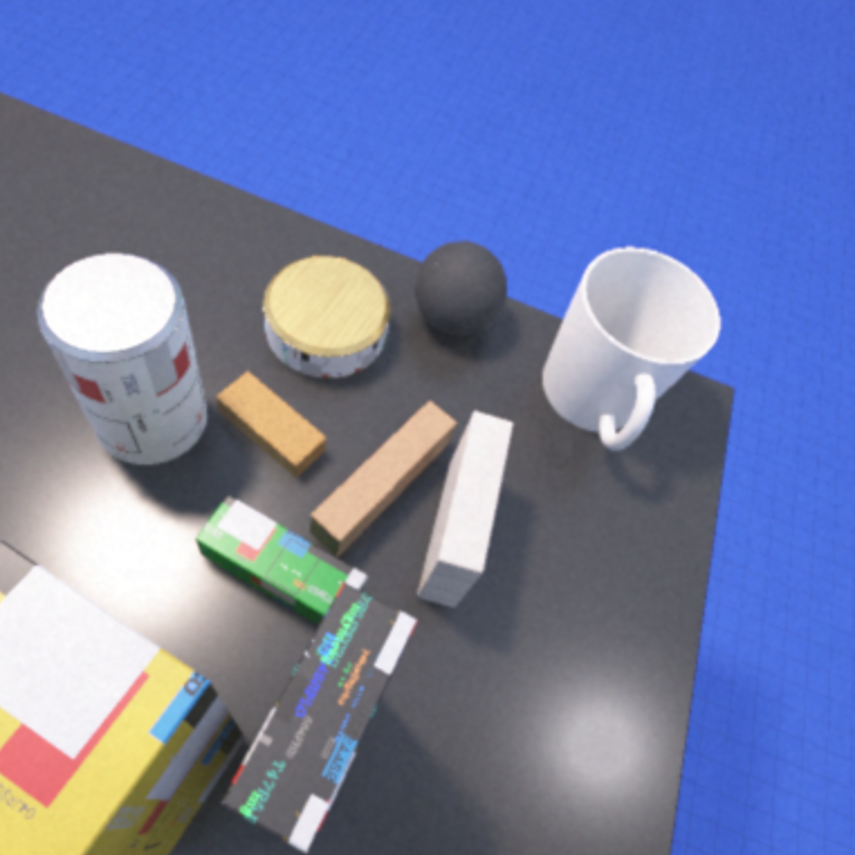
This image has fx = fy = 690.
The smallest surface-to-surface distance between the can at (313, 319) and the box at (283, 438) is 1.1 inches.
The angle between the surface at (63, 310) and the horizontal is 0°.
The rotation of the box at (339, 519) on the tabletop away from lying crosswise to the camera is 50°.
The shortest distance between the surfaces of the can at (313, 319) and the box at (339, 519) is 2.2 inches.
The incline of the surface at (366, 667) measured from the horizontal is 0°.
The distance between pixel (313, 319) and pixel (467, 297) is 4.1 inches.
